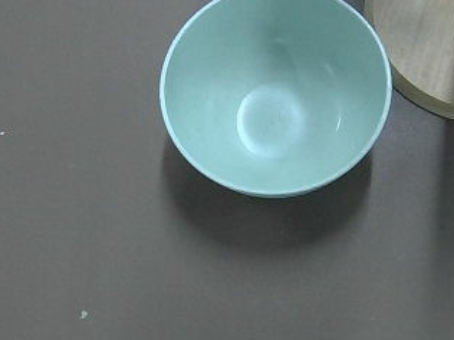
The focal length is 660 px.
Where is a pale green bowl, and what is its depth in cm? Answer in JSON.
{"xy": [276, 75], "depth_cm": 42.9}
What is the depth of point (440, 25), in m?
0.432
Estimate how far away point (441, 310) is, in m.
0.398
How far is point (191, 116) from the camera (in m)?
0.401
